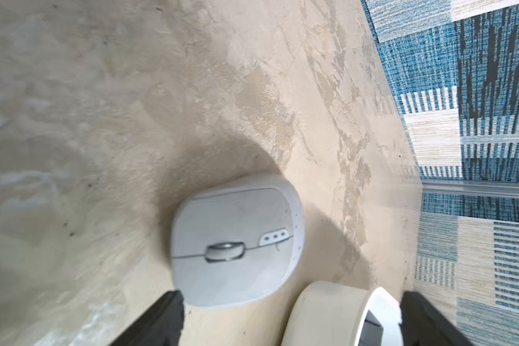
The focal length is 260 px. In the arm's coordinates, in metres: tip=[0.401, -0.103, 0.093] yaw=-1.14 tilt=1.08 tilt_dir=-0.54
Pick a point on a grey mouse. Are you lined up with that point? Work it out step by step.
Grey mouse: at (236, 242)
Going straight down, the gripper lands at: (218, 278)
Offset right in the image ≈ 0.008 m
Offset up in the image ≈ 0.014 m
Image right, in the arm's axes = (cos(yaw), sin(yaw)) = (cos(-1.14), sin(-1.14)) = (0.418, -0.909)
Image up, in the arm's axes = (-sin(yaw), cos(yaw)) = (0.909, 0.418)
Move = offset right × image right + offset up × image up = 0.008 × (0.418, -0.909) + 0.014 × (0.909, 0.418) = (0.016, -0.001) m
New position = tip + move = (0.401, -0.103) + (0.016, -0.001) = (0.417, -0.104) m
Distance to move = √(0.016² + (-0.001)²) = 0.016 m
Lined up (within 0.02 m)? 0.016 < 0.02, so yes
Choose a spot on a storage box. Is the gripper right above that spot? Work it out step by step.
Storage box: at (321, 332)
Going straight down, the gripper lands at: (218, 278)
Offset right in the image ≈ 0.087 m
Offset up in the image ≈ -0.062 m
Image right, in the arm's axes = (cos(yaw), sin(yaw)) = (cos(-1.14), sin(-1.14)) = (0.418, -0.909)
Image up, in the arm's axes = (-sin(yaw), cos(yaw)) = (0.909, 0.418)
Move = offset right × image right + offset up × image up = 0.087 × (0.418, -0.909) + (-0.062) × (0.909, 0.418) = (-0.020, -0.105) m
New position = tip + move = (0.401, -0.103) + (-0.020, -0.105) = (0.381, -0.208) m
Distance to move = √((-0.020)² + (-0.105)²) = 0.107 m
Lined up (within 0.02 m)? 0.107 ≥ 0.02, so no
